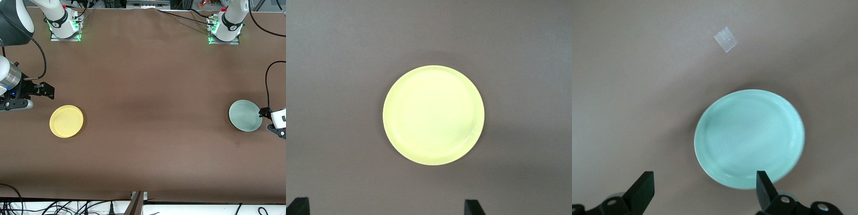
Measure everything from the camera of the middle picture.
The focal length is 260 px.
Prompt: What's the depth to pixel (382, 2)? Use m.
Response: About 0.475 m

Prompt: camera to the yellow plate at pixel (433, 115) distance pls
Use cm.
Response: About 49.6 cm

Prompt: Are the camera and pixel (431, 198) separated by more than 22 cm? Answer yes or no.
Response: Yes

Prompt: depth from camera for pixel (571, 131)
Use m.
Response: About 0.511 m

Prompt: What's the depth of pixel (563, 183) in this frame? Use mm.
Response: About 521 mm

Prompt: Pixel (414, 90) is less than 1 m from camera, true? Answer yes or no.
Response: Yes

